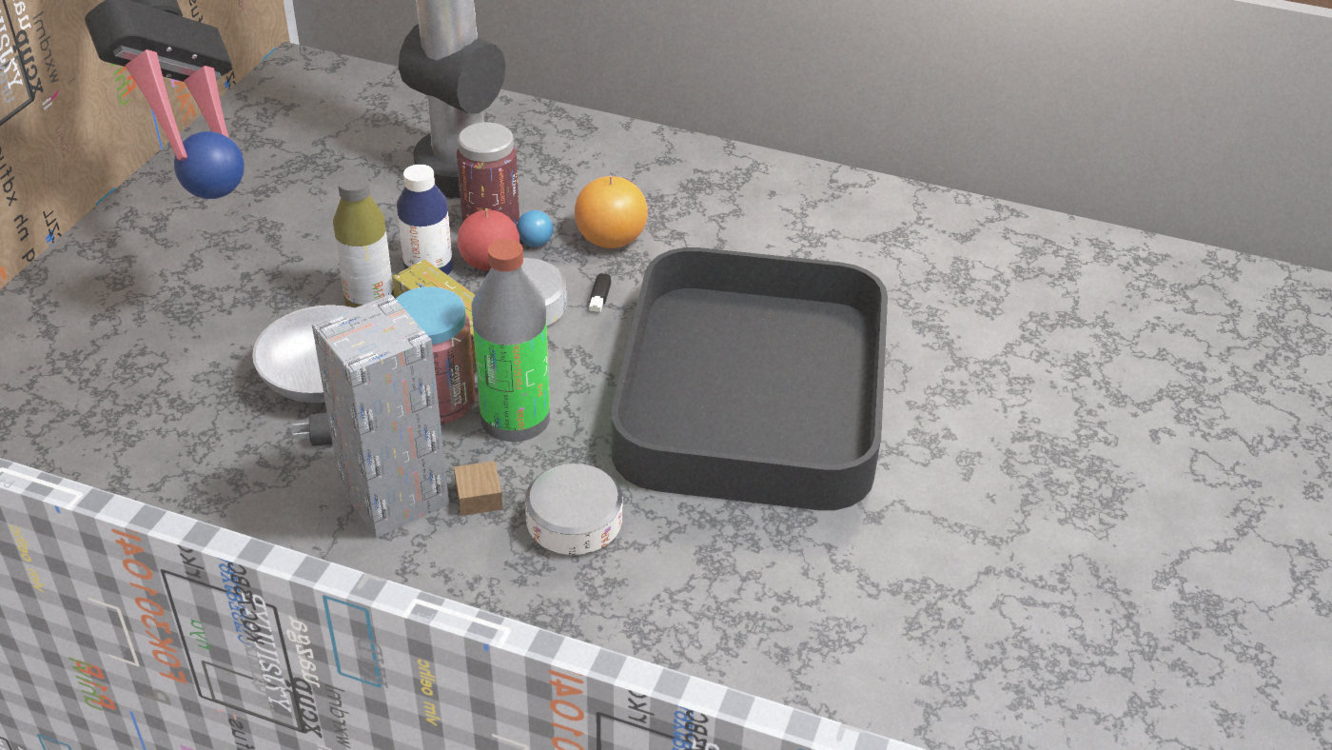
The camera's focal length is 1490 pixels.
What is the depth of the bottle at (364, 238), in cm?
146.0
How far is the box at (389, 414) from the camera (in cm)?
131.5
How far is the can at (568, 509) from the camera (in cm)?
128.8
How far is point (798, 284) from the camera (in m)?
1.547
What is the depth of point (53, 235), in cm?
160.5
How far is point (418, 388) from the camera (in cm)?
122.7
